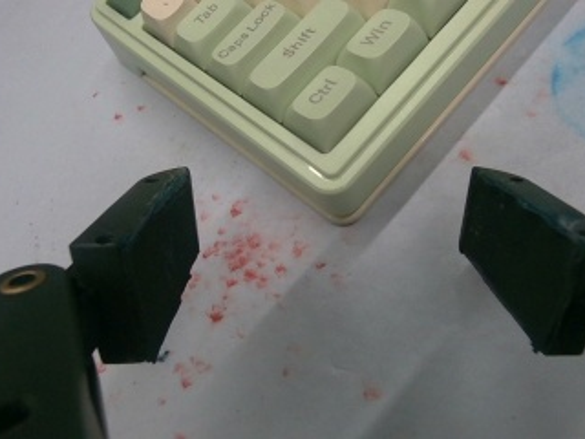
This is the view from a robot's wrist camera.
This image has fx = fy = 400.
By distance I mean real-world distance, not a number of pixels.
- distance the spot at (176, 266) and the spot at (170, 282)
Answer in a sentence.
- From the spot at (176, 266) to the spot at (170, 282) it is 0.5 centimetres.
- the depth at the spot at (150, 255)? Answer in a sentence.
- Relative to the camera, the spot at (150, 255) sits at a depth of 8.4 centimetres.
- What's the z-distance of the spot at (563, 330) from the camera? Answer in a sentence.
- Measured from the camera, the spot at (563, 330) is 7.7 centimetres away.
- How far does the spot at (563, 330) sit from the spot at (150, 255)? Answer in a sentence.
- The segment joining the spot at (150, 255) and the spot at (563, 330) has a length of 8.6 centimetres.
